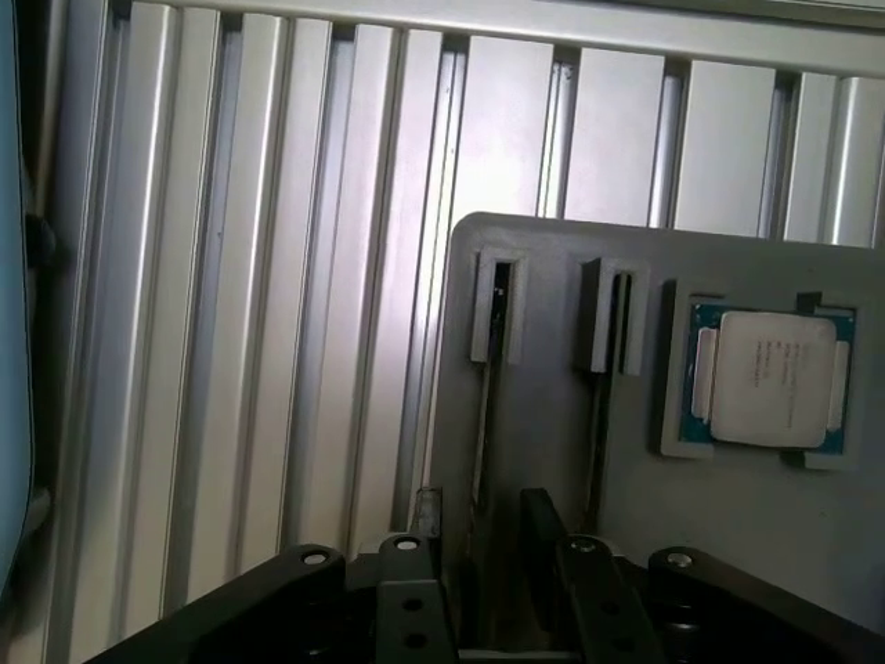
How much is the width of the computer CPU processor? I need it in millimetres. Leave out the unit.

52

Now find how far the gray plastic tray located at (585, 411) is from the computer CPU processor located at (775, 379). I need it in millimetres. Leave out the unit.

60

